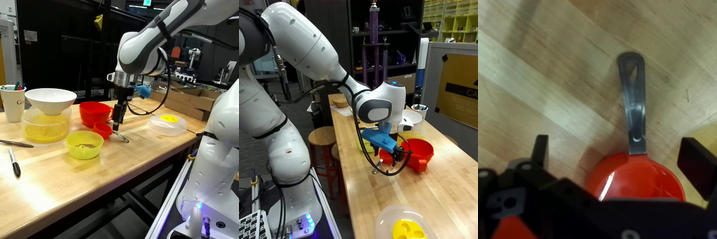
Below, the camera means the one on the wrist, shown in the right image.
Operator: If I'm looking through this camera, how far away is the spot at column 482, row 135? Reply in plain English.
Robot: Looking through the camera, the spot at column 482, row 135 is about 18.7 cm away.
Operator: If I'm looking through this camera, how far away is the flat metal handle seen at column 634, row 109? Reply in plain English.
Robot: Looking through the camera, the flat metal handle seen at column 634, row 109 is about 18.4 cm away.
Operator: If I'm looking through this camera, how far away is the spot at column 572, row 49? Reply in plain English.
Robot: Looking through the camera, the spot at column 572, row 49 is about 18.0 cm away.
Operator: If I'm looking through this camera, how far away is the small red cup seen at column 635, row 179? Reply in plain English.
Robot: Looking through the camera, the small red cup seen at column 635, row 179 is about 21.8 cm away.
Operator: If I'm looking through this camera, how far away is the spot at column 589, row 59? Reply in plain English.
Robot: Looking through the camera, the spot at column 589, row 59 is about 18.4 cm away.
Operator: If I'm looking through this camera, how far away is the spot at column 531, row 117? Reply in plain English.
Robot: Looking through the camera, the spot at column 531, row 117 is about 19.1 cm away.
